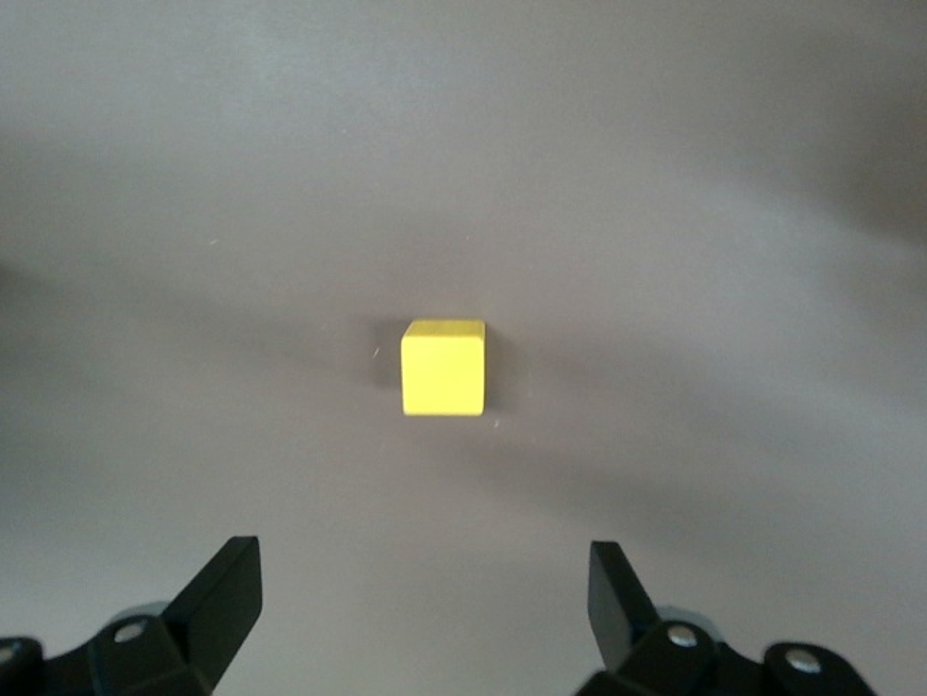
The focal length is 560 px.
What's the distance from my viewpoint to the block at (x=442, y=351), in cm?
Depth: 33.2 cm.
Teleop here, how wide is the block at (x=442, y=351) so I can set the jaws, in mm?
49 mm
